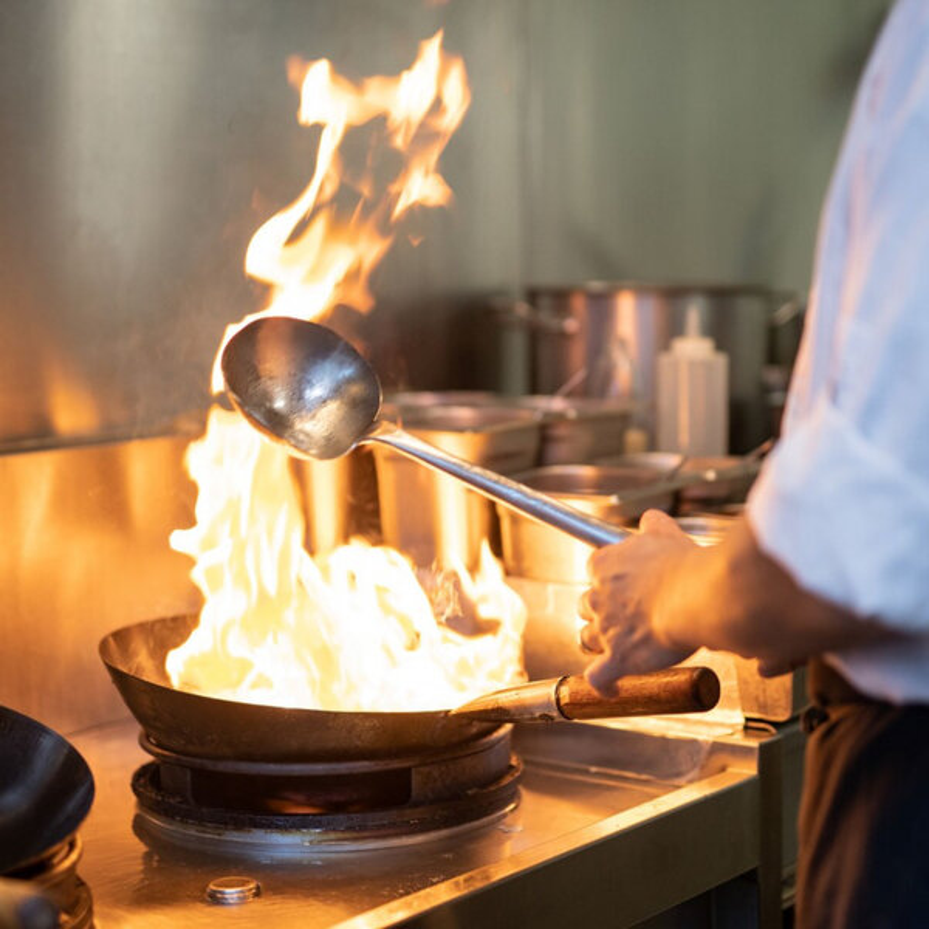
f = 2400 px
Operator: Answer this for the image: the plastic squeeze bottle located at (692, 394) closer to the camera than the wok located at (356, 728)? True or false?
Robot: false
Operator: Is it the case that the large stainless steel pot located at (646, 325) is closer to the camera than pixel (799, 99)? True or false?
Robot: true
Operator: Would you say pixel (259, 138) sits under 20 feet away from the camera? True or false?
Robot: true
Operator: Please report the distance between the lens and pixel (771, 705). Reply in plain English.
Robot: Its depth is about 7.1 feet.
